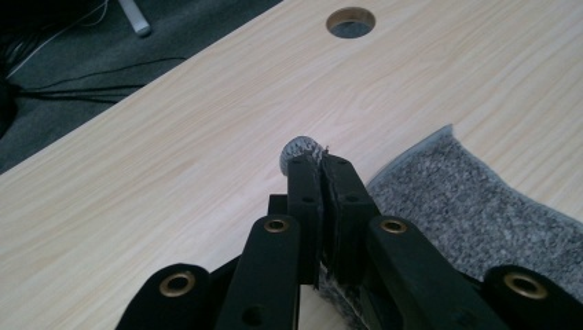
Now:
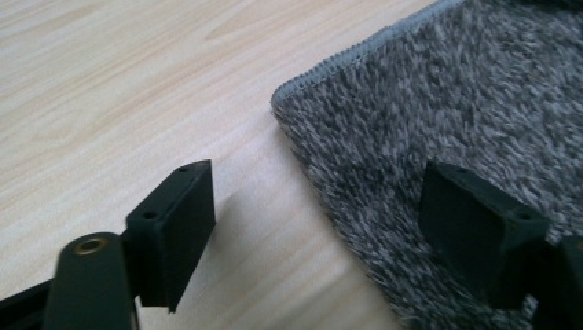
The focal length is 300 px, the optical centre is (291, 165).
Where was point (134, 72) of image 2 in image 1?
[224, 204]
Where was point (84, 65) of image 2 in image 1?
[194, 201]
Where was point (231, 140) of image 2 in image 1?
hidden
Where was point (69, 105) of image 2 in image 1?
[190, 229]
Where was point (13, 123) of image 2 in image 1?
[160, 242]
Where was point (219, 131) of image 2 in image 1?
hidden
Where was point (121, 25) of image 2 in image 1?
[212, 171]
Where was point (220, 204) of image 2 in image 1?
hidden
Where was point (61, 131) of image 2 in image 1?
[188, 246]
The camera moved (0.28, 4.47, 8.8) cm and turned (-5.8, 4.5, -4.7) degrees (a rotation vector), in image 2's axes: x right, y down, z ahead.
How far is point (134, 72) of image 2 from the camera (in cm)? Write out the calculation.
Match in image 1: (224, 204)
Lens distortion: small
With the camera's turn undone = (224, 204) rotated by (5.8, -4.5, 4.7) degrees = (198, 167)
Disparity in y = 167 - 72 = 95 px
Pixels from centre = 167 - 165 = 2 px
Depth = (focal length * move down - pixels from centre * move ahead) / disparity = (300 * 4.47 - 2 * 8.8) / 95 = (1341 - 17.6) / 95 = 1323.4 / 95 = 13.9 cm
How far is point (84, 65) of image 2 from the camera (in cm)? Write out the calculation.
Match in image 1: (194, 201)
Lens distortion: small
With the camera's turn undone = (194, 201) rotated by (5.8, -4.5, 4.7) degrees = (166, 162)
Disparity in y = 162 - 65 = 97 px
Pixels from centre = 162 - 165 = -3 px
Depth = (focal length * move down - pixels from centre * move ahead) / disparity = (300 * 4.47 - (-3) * 8.8) / 97 = (1341 - (-26.4)) / 97 = 1367.4 / 97 = 14.1 cm
